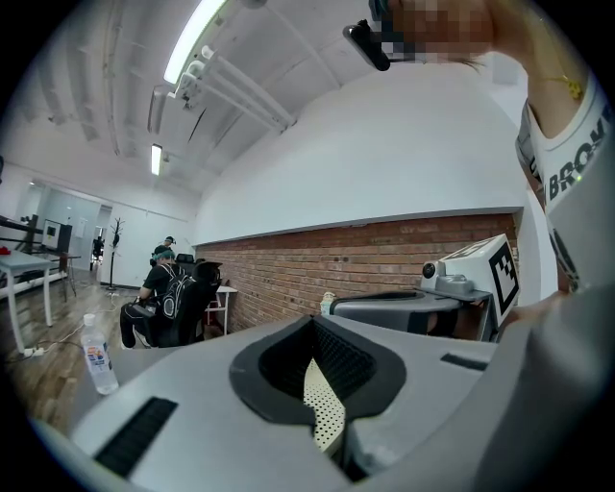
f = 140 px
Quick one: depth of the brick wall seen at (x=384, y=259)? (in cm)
roughly 82.9 cm
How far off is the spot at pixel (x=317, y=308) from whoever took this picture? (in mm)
roughly 1040 mm
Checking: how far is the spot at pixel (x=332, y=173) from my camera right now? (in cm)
roughly 103.0 cm
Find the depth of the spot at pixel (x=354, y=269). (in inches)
roughly 36.9 in
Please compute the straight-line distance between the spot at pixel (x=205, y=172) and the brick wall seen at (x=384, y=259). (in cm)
roughly 427.8 cm
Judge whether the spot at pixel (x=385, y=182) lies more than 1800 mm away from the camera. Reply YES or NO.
NO
